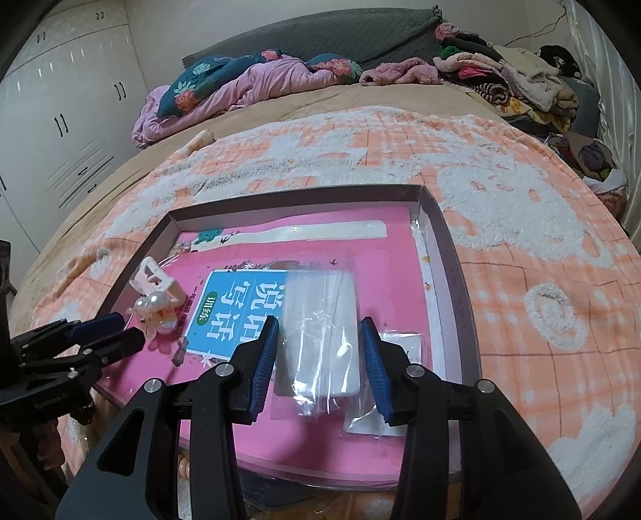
1. Ranking point <283, 209> and point <482, 339> by distance from the camera, which comes out farther?
point <283, 209>
2. Ranking point <184, 241> and point <383, 202> by distance from the camera, which comes out farther?
point <184, 241>
3. Ranking point <340, 467> and point <265, 429> by distance from the camera, which comes out farther?
point <265, 429>
4. how far between point <340, 467> and point <482, 339>
I need it in cm.
about 12.0 cm
5. From where this photo was taken, how far away is point <466, 349>, in cm?
about 10.9 cm
6. What's the spatial distance between point <265, 429> and point <184, 241>, in cm?
about 24.5 cm
7. Estimate the real-world distance between point <383, 202> and point <283, 209>. I need it in cm.
about 10.2 cm
